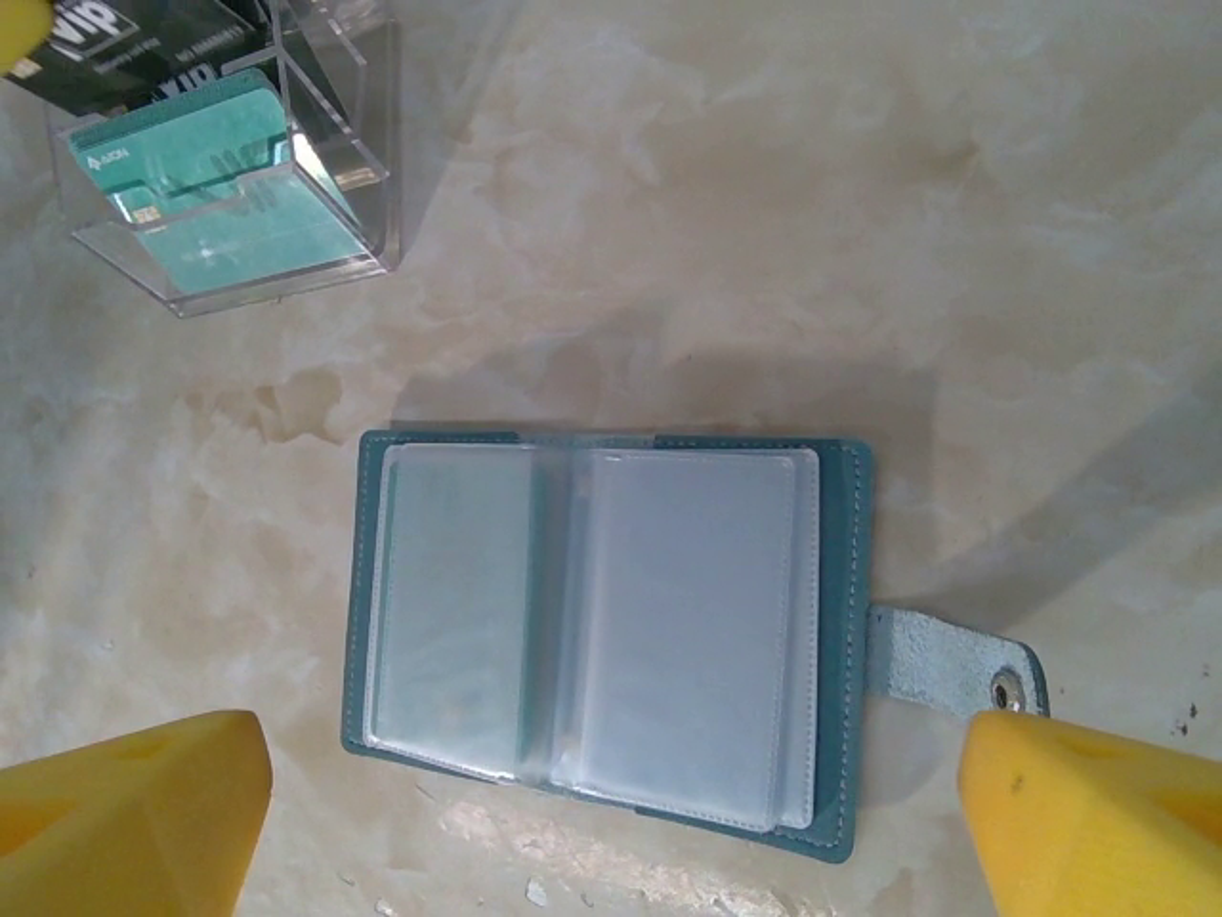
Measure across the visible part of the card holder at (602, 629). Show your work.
True size ≈ 19.5 cm
Edge pixels: (348, 617), (1037, 664)
Size in pixels = √((1037 − 348)² + (664 − 617)²) = 691 px
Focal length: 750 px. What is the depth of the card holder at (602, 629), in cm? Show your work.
Depth = focal length × true size / size in pixels = 750 × 19.5 / 691 = 21.2 cm
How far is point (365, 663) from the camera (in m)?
0.237
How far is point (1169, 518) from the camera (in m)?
0.168
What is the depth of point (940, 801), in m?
0.180
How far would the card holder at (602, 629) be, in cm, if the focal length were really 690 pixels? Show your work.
Depth = focal length × true size / size in pixels = 690 × 19.5 / 691 = 19.5 cm
